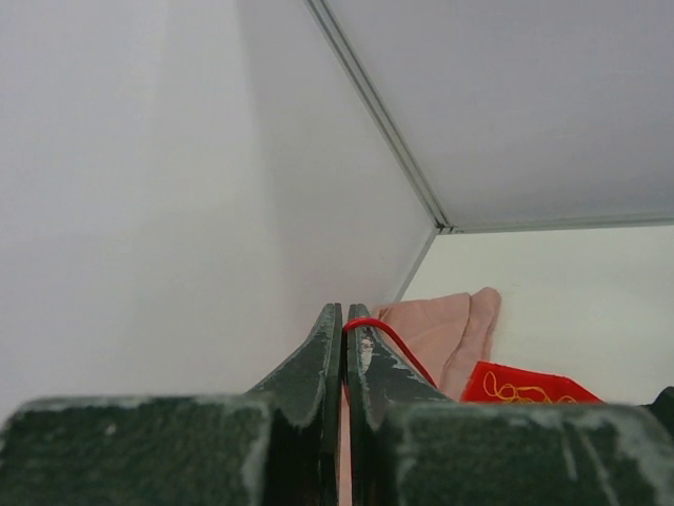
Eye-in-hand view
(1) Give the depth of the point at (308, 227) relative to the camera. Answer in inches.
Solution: 35.1 in
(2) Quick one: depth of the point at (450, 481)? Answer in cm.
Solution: 2.9 cm
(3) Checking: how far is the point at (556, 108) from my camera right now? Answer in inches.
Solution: 31.8 in
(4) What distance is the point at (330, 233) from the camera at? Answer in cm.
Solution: 92.8 cm
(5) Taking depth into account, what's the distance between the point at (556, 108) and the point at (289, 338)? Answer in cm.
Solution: 64.6 cm
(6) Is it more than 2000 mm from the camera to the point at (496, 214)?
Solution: no
